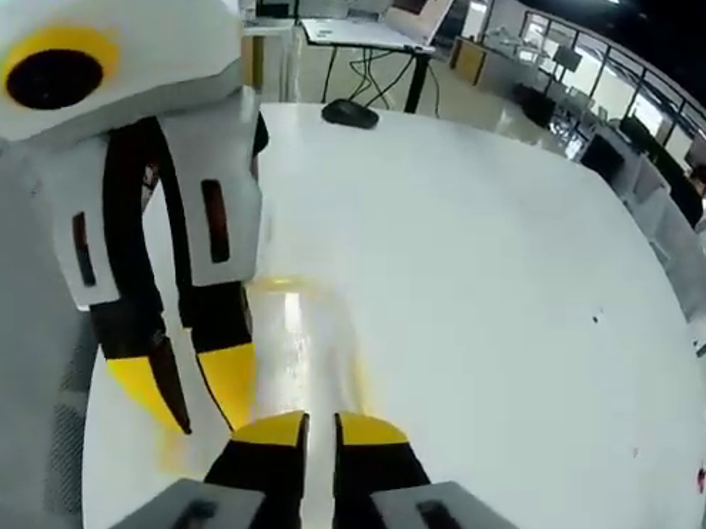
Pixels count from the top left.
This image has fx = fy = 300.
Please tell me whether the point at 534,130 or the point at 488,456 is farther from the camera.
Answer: For the point at 534,130 versus the point at 488,456, the deeper object is the point at 534,130.
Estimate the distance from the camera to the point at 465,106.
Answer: Looking through the camera, the point at 465,106 is about 278 cm away.
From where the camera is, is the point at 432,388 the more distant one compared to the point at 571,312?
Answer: no
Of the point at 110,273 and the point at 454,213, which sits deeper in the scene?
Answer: Ranking the point at 110,273 and the point at 454,213 by depth, the farther comes out as the point at 454,213.
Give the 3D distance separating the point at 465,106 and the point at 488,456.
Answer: A string stretched from the point at 465,106 to the point at 488,456 would measure 338 cm.
